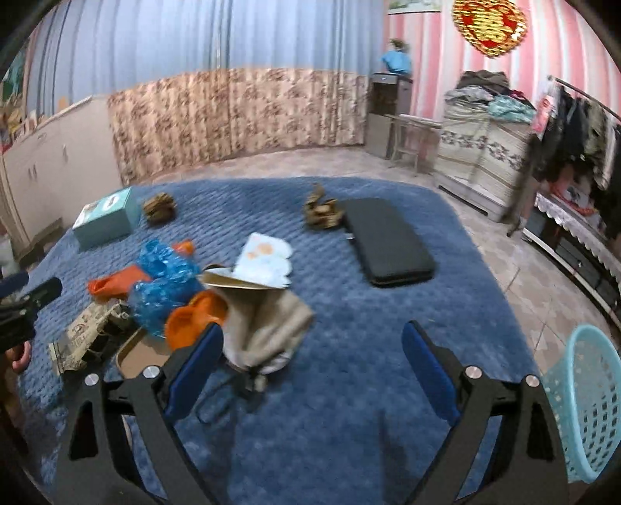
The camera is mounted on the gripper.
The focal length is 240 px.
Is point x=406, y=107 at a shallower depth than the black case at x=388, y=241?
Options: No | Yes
No
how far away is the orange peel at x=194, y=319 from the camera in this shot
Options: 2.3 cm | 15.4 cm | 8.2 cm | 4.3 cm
15.4 cm
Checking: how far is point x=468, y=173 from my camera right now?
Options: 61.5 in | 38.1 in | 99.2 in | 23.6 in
61.5 in
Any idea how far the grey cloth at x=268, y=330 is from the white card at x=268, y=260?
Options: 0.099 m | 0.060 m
0.099 m
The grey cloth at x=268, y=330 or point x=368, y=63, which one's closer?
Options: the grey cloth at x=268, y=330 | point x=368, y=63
the grey cloth at x=268, y=330
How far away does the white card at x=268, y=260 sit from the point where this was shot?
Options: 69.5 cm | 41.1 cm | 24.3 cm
24.3 cm
